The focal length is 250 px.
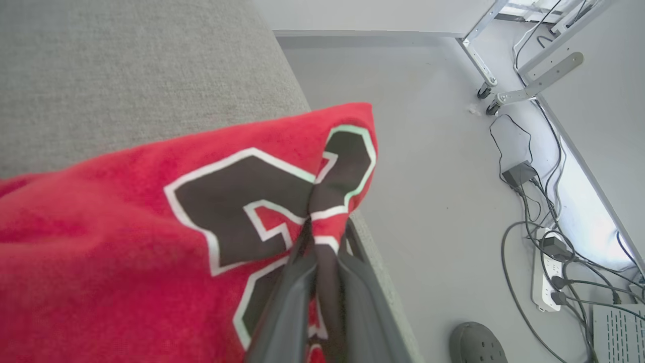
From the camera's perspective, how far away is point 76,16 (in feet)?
0.543

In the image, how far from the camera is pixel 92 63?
0.519ft

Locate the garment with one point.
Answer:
[126, 212]

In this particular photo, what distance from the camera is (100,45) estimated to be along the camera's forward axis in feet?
0.531

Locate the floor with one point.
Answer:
[428, 176]
